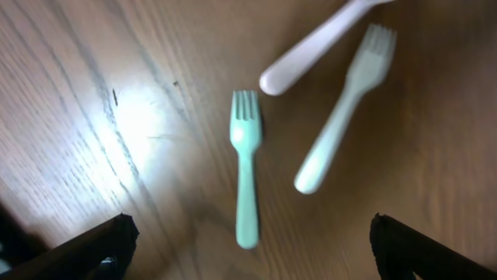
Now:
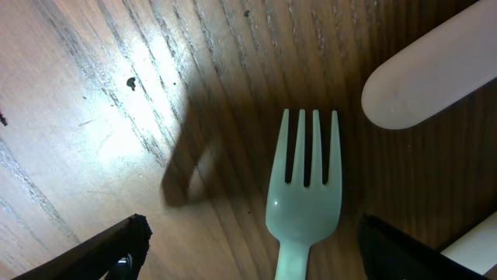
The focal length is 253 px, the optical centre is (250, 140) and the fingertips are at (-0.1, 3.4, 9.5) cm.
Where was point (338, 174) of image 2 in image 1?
[257, 114]
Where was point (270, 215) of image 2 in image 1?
[232, 135]
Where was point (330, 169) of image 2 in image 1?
[253, 113]
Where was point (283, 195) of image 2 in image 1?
[236, 125]
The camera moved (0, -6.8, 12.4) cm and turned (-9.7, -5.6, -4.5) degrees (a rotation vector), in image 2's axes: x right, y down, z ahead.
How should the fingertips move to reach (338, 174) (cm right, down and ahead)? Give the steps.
In image 1: (257, 114)
Lens distortion: small
With the camera's turn undone = (257, 114) rotated by (9.7, 5.6, 4.5) degrees = (286, 71)
Disparity in y = 71 - 174 = -103 px
Pixels from centre = 71 - 140 = -69 px
Depth = (focal length * move down - pixels from centre * move ahead) / disparity = (253 * (-6.8) - (-69) * 12.4) / (-103) = (-1720.4 - (-855.6)) / (-103) = -864.8 / (-103) = 8.4 cm
Right of the camera = (x - centre x) * depth / focal length = (338 - 250) * 8.4 / 253 = 2.9 cm
Down from the camera = (y - centre y) * depth / focal length = (174 - 140) * 8.4 / 253 = 1.1 cm
From the fingertips = (right, down, depth) - fingertips = (2.9, 1.1, 8.4) - (-0.1, 3.4, 9.5) = (3.0, -2.3, -1.1) cm
Between the fingers? no
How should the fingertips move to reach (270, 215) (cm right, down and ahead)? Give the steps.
In image 1: (232, 135)
Lens distortion: small
With the camera's turn undone = (232, 135) rotated by (9.7, 5.6, 4.5) degrees = (259, 91)
Disparity in y = 91 - 215 = -124 px
Pixels from centre = 91 - 140 = -49 px
Depth = (focal length * move down - pixels from centre * move ahead) / disparity = (253 * (-6.8) - (-49) * 12.4) / (-124) = (-1720.4 - (-607.6)) / (-124) = -1112.8 / (-124) = 9.0 cm
Right of the camera = (x - centre x) * depth / focal length = (270 - 250) * 9.0 / 253 = 0.7 cm
Down from the camera = (y - centre y) * depth / focal length = (215 - 140) * 9.0 / 253 = 2.7 cm
From the fingertips = (right, down, depth) - fingertips = (0.7, 2.7, 9.0) - (-0.1, 3.4, 9.5) = (0.8, -0.7, -0.5) cm
Between the fingers? yes
